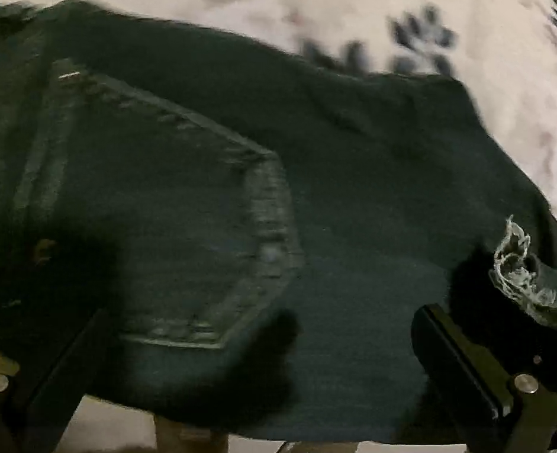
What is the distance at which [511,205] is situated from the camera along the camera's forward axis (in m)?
0.209

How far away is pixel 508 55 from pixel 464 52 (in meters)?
0.048

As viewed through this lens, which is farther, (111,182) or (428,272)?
(428,272)

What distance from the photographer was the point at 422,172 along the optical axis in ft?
0.624

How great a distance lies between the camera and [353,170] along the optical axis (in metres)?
0.181

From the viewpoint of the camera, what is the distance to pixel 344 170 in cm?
18.0

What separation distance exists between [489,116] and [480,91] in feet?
0.063

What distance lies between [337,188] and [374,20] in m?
0.118

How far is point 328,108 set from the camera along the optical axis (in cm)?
17.8

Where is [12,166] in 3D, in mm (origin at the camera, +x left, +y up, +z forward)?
(125, 26, 136)

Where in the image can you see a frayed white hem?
[530, 277]

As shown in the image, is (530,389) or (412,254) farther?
(412,254)

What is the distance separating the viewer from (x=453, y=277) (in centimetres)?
19.5

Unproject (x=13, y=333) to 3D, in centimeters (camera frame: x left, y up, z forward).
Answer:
(12.0, -5.2, 12.9)

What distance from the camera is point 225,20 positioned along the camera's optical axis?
0.605ft

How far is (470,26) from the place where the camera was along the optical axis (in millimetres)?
210

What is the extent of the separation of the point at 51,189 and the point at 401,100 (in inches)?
7.43
